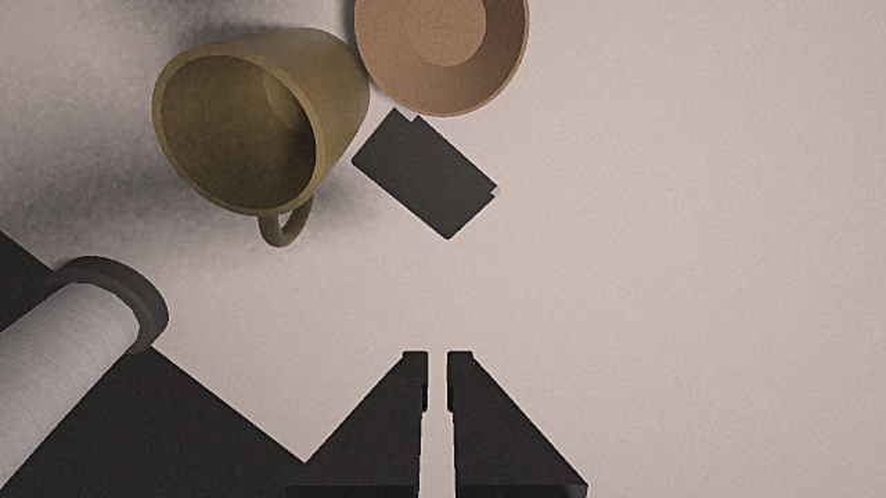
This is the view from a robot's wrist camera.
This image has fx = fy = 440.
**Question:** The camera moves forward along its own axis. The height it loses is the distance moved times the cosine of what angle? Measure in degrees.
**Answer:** 32°

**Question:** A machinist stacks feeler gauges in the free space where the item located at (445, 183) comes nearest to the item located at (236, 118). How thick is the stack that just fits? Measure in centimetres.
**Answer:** 0.8 cm

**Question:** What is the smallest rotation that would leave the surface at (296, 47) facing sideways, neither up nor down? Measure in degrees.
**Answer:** 1°

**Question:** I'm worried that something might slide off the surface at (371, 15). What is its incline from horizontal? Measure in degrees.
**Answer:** 59°

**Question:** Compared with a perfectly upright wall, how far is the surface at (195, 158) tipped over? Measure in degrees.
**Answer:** 0°

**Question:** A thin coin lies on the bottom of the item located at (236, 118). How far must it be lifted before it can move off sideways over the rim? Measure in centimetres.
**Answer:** 9.2 cm

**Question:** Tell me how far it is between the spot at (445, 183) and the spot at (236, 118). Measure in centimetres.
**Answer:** 12.7 cm

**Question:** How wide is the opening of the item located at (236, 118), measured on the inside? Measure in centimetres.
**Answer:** 6.5 cm

